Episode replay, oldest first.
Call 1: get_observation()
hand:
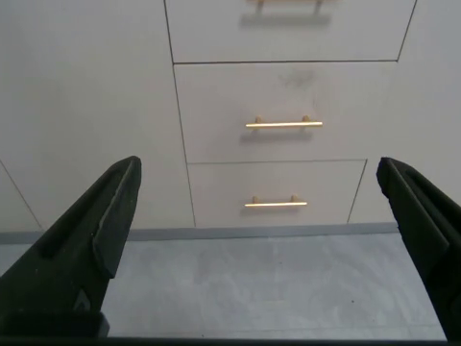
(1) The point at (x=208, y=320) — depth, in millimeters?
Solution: 766
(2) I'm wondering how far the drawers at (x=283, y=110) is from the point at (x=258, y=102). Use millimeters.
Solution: 59
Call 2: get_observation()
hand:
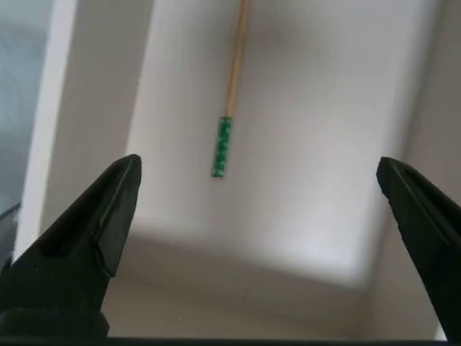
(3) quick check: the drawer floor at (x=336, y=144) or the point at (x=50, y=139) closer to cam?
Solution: point at (x=50, y=139)
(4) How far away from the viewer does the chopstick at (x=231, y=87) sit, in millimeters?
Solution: 365
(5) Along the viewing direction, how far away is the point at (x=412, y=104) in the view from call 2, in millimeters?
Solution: 340
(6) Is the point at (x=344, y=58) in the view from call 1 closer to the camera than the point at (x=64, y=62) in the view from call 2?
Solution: no
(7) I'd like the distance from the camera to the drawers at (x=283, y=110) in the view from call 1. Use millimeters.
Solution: 657
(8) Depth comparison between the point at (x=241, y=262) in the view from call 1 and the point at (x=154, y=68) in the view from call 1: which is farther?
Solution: point at (x=241, y=262) in the view from call 1
